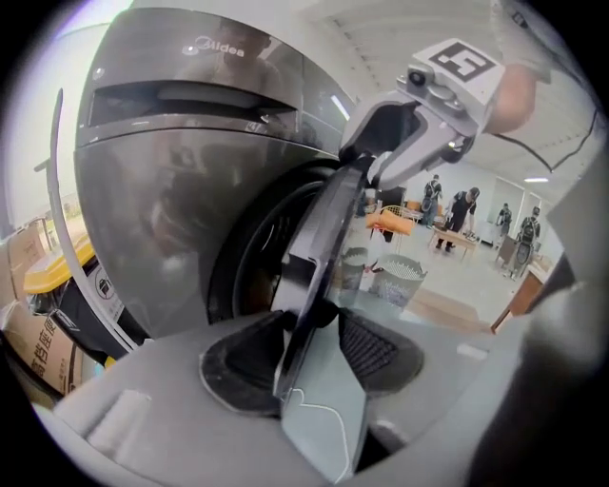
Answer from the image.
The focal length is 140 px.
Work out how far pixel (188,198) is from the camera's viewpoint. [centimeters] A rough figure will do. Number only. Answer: 9
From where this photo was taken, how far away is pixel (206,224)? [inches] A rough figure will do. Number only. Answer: 5
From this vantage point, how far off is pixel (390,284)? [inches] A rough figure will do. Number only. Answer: 32
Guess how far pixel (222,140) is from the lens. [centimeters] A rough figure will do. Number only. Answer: 9
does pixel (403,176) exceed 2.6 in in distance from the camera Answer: yes
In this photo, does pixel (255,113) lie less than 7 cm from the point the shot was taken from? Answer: no
